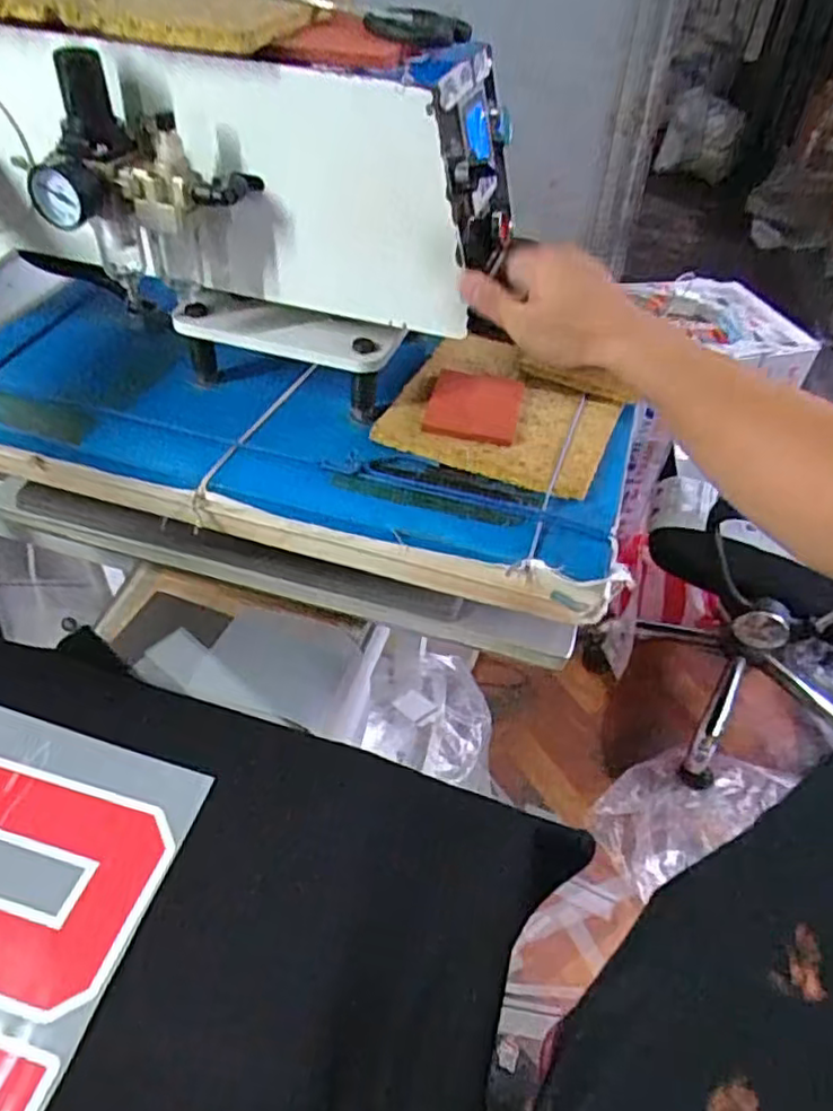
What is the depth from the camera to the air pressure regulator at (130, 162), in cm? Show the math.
Edges: (54, 52), (245, 199)
True size parallel to the image plane ≈ 17.1 cm
Apparent size = √((245 − 54)² + (199 − 52)²) = 241 px
Focal length ≈ 730 px
Distance = focal length × true size ÷ apparent size = 730 × 17.1 ÷ 241 = 51.8 cm
